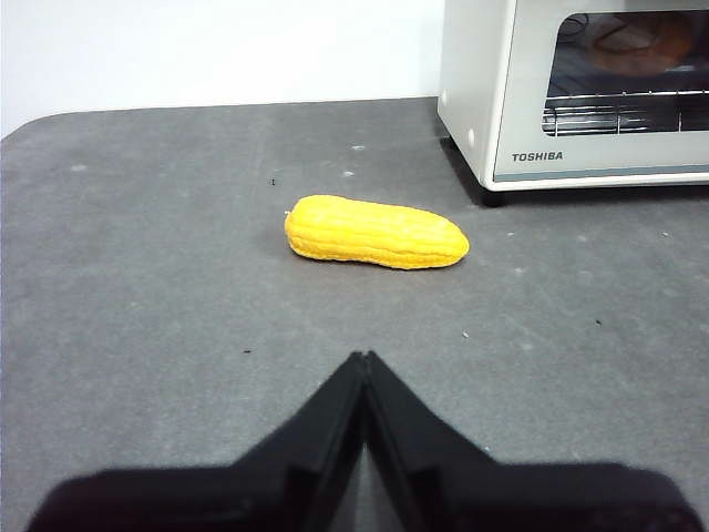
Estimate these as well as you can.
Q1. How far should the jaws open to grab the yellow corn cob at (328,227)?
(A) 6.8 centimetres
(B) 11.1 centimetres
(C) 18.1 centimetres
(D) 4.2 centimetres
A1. (D)

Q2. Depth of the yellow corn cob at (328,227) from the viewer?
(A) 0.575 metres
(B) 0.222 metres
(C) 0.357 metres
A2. (C)

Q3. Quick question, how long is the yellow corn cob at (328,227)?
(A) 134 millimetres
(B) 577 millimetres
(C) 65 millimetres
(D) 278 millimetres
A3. (A)

